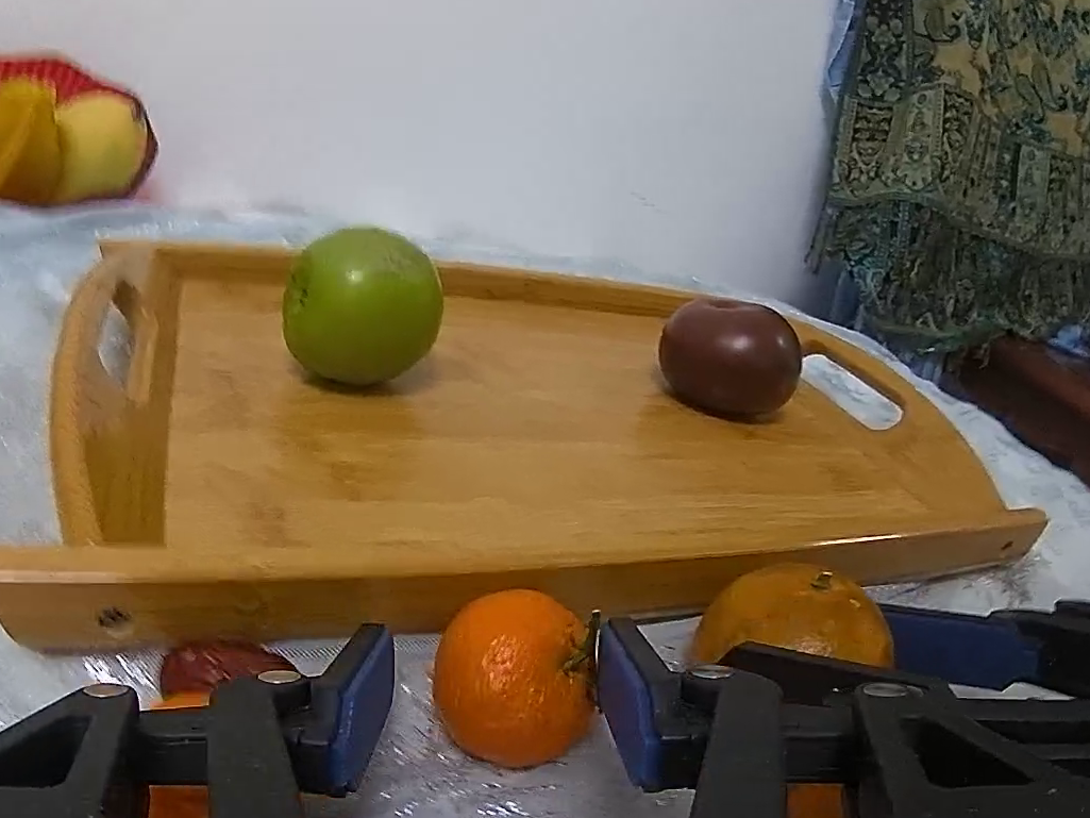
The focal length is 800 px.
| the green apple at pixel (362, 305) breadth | 5.9 cm |
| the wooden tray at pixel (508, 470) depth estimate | 26.8 cm |
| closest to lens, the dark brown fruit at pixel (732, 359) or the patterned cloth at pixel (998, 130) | The dark brown fruit |
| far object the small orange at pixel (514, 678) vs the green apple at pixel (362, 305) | The green apple |
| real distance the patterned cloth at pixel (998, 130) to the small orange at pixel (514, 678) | 93.9 cm |
